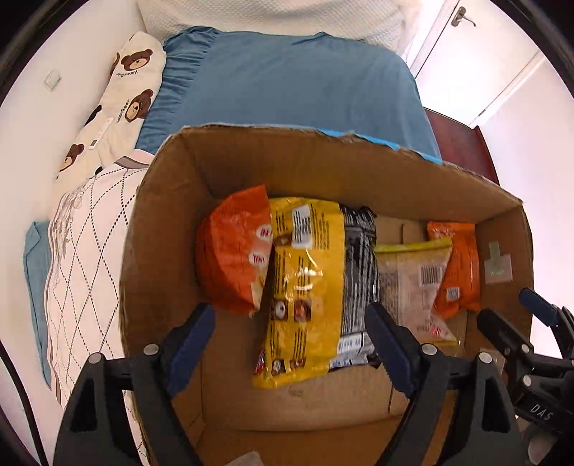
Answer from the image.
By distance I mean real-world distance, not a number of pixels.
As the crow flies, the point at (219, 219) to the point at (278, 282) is 6 cm.
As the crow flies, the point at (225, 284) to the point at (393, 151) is 13 cm.
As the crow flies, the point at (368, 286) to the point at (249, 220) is 11 cm.
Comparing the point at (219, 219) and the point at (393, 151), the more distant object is the point at (219, 219).
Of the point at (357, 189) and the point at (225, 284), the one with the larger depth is the point at (357, 189).
